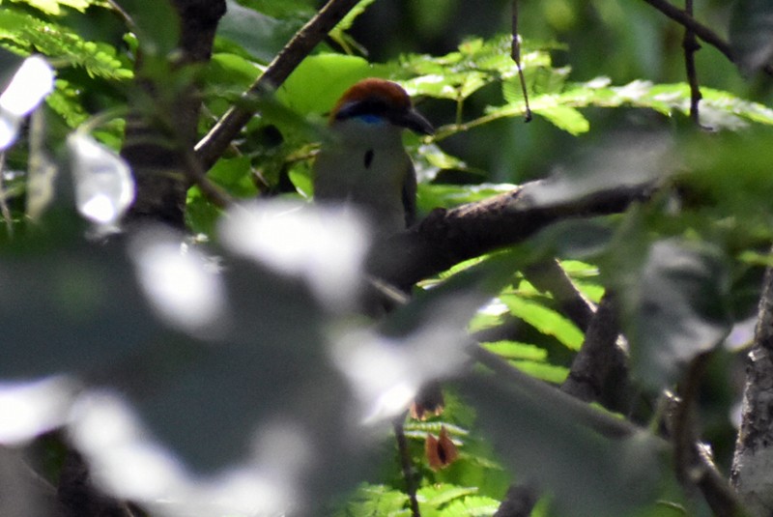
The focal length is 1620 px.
Q: Give me the range from the camera to the thick tree branch near (484,229).
A: approximately 103.4 cm
